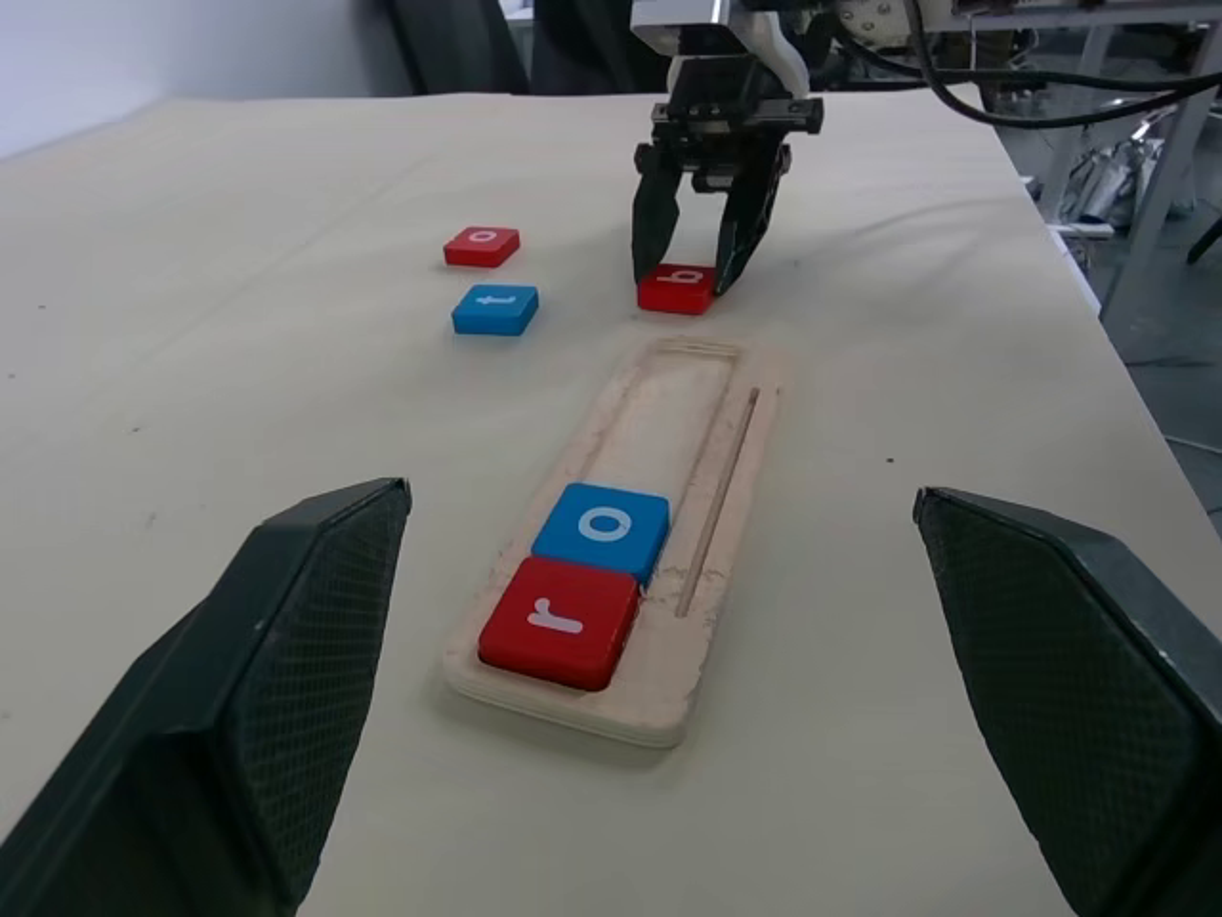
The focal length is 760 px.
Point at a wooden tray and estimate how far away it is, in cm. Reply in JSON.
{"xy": [680, 425], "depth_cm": 25.5}
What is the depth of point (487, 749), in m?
0.16
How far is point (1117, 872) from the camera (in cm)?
6.2
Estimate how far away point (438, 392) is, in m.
0.28
